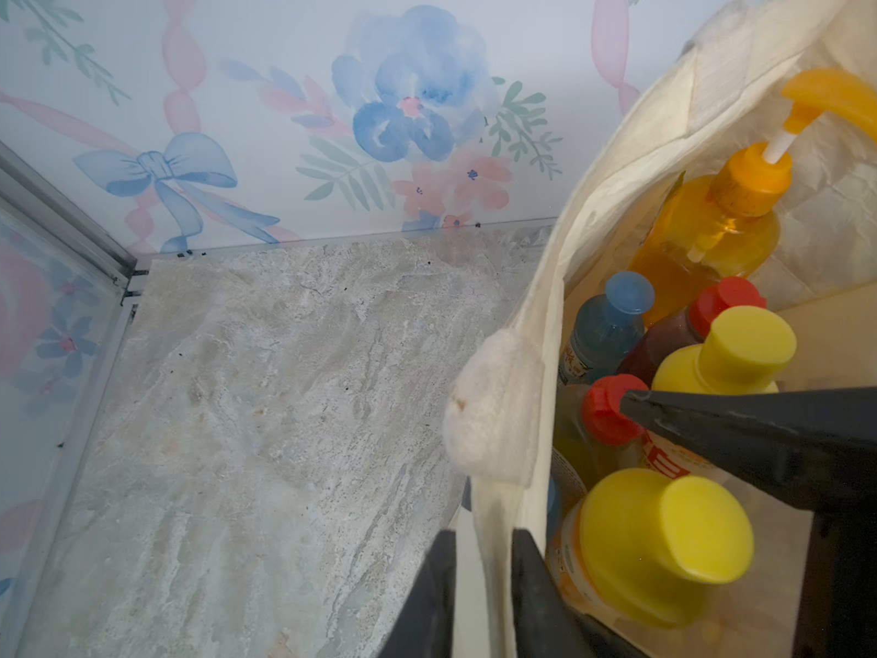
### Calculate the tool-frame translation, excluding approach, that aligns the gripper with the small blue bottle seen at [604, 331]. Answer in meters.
right: 0.084, down: 0.026

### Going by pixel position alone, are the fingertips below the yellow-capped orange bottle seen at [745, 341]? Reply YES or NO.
YES

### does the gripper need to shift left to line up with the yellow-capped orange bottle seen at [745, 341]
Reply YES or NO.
NO

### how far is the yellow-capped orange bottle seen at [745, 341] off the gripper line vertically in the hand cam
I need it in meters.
up: 0.021

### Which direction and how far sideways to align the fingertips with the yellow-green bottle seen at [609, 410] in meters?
right: 0.058

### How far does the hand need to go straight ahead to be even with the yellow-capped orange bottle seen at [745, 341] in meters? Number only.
0.065

